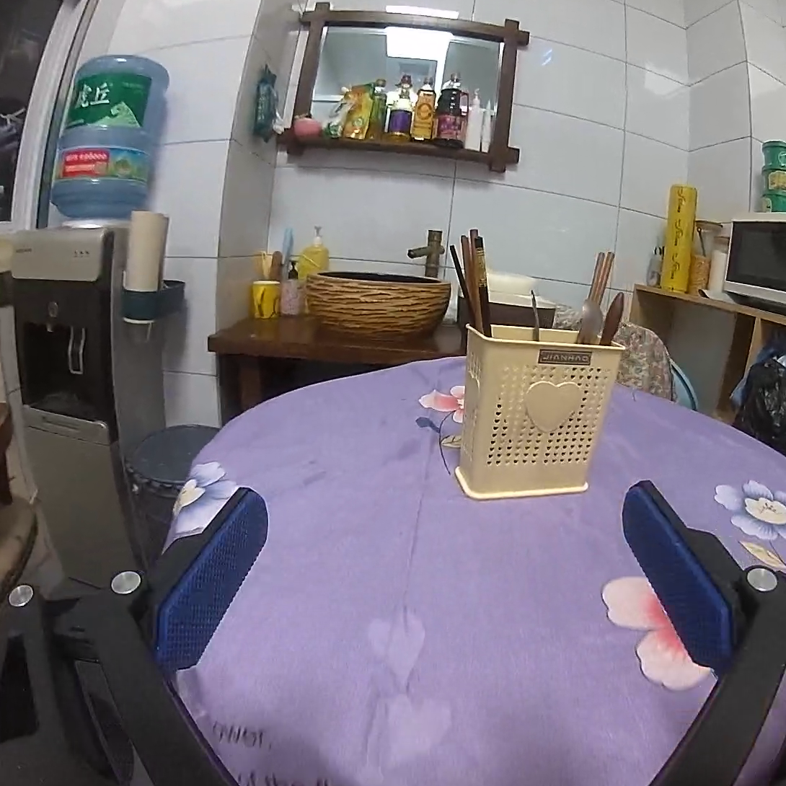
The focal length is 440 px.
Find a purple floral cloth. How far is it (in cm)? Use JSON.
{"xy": [417, 647], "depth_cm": 22.4}
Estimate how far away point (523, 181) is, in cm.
137.1
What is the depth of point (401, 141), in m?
1.225
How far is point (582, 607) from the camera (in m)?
0.266
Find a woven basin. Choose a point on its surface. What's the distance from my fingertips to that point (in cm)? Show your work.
Where the fingertips would meet: pixel (445, 477), depth ≈ 13.1 cm
Woven basin: pixel (354, 303), depth ≈ 99.7 cm
Ahead = object depth - fingertip depth = 99.7 - 13.1 = 86.6 cm
Right of the fingertips ≈ -20.9 cm
Down from the fingertips ≈ -17.1 cm
Straight-line distance = sqrt(ahead^2 + right^2 + down^2) = sqrt(86.6^2 + (-20.9)^2 + (-17.1)^2) = 90.7 cm
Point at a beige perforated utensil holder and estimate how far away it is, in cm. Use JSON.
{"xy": [534, 400], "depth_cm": 38.4}
